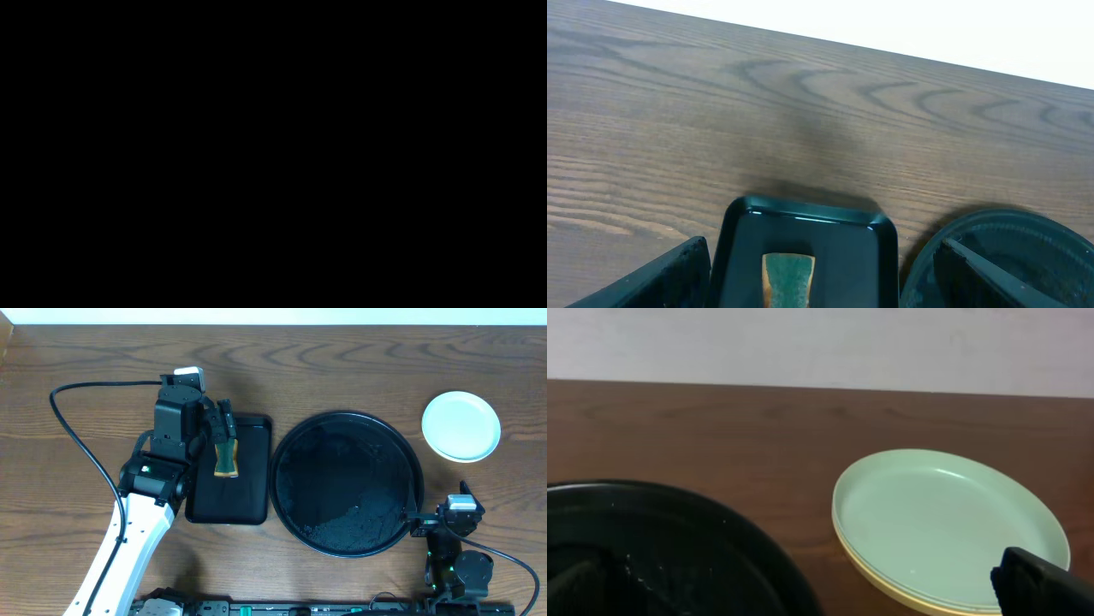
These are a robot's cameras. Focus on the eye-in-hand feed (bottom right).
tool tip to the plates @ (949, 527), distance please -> about 29.9 centimeters
